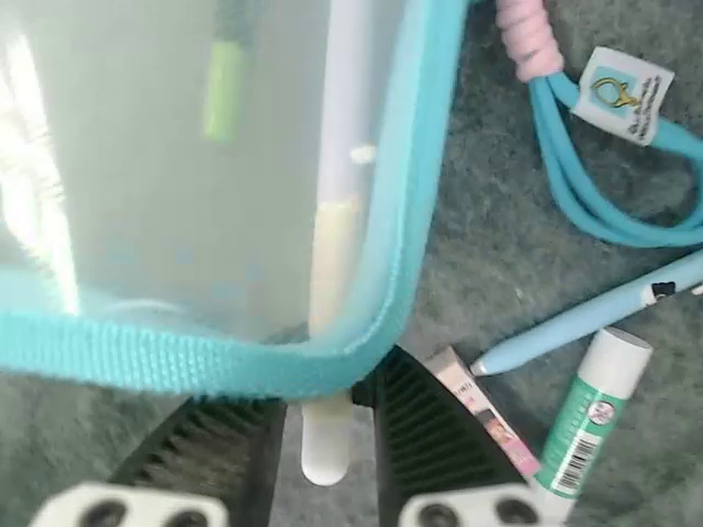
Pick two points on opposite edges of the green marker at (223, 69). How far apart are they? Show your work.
Actual span ≈ 1.3 cm
Edges: (208, 67), (244, 72)
Span in pixels = √((244 − 208)² + (72 − 67)²) = 36 px
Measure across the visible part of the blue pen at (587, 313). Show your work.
Actual span ≈ 1.2 cm
Edges: (583, 303), (596, 331)
Span in pixels = √((596 − 583)² + (331 − 303)²) = 31 px
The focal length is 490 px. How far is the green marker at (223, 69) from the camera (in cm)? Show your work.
Distance from the camera = focal length × actual span / span in pixels = 490 × 1.3 / 36 = 17.7 cm
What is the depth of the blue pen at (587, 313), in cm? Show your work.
Distance from the camera = focal length × actual span / span in pixels = 490 × 1.2 / 31 = 19.0 cm
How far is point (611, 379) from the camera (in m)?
0.196
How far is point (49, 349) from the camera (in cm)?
9.2
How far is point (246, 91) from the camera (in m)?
0.182
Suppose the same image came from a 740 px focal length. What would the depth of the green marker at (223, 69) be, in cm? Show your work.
Distance from the camera = focal length × actual span / span in pixels = 740 × 1.3 / 36 = 26.7 cm
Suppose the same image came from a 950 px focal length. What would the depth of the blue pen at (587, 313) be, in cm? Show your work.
Distance from the camera = focal length × actual span / span in pixels = 950 × 1.2 / 31 = 36.8 cm
